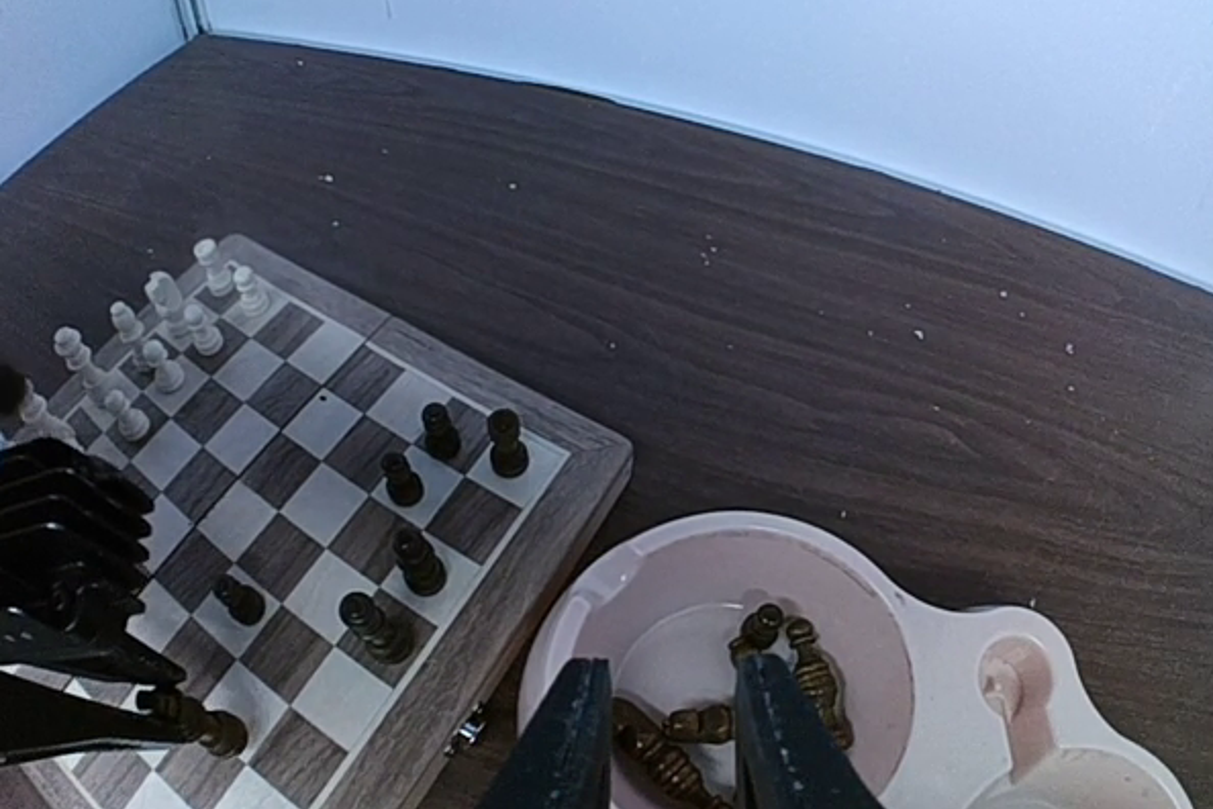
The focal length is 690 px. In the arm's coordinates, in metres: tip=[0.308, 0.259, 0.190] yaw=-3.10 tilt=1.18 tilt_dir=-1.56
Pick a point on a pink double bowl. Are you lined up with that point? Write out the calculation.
Pink double bowl: at (973, 716)
Where the gripper would land if it went straight down: (647, 789)
Offset right in the image ≈ 0.115 m
Offset up in the image ≈ 0.013 m
Image right, in the arm's axes = (cos(yaw), sin(yaw)) = (cos(-3.10), sin(-3.10)) = (-0.999, -0.042)
Image up, in the arm's axes = (-sin(yaw), cos(yaw)) = (0.042, -0.999)
Move = offset right · image right + offset up · image up = 0.115 · (-0.999, -0.042) + 0.013 · (0.042, -0.999) = (-0.114, -0.018) m
Target = tip + move = (0.308, 0.259) + (-0.114, -0.018) = (0.194, 0.241) m
Length of the move = √((-0.114)² + (-0.018)²) = 0.115 m
Lined up (within 0.02 m)? 0.115 ≥ 0.02, so no
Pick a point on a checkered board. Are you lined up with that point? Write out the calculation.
Checkered board: at (256, 460)
Where the gripper would land if it went straight down: (647, 789)
Offset right in the image ≈ -0.179 m
Offset up in the image ≈ 0.121 m
Image right, in the arm's axes = (cos(yaw), sin(yaw)) = (cos(-3.10), sin(-3.10)) = (-0.999, -0.042)
Image up, in the arm's axes = (-sin(yaw), cos(yaw)) = (0.042, -0.999)
Move = offset right · image right + offset up · image up = -0.179 · (-0.999, -0.042) + 0.121 · (0.042, -0.999) = (0.184, -0.113) m
Target = tip + move = (0.308, 0.259) + (0.184, -0.113) = (0.492, 0.146) m
Length of the move = √(0.184² + (-0.113)²) = 0.216 m
Lined up (within 0.02 m)? 0.216 ≥ 0.02, so no
